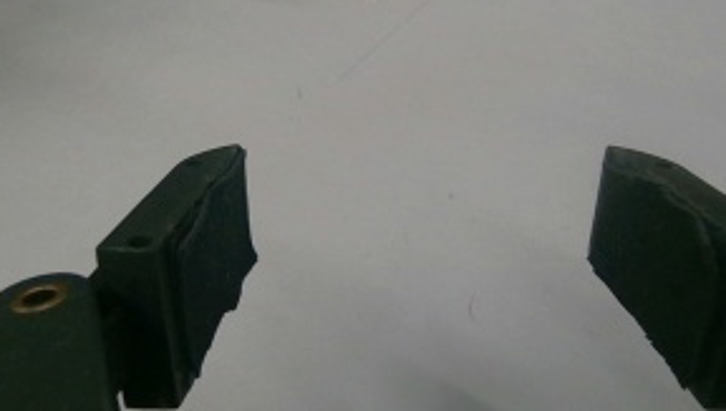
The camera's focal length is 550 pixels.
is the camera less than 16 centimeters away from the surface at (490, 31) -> no
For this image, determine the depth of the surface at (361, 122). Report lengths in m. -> 0.214 meters
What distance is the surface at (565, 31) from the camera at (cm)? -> 23.7 centimeters
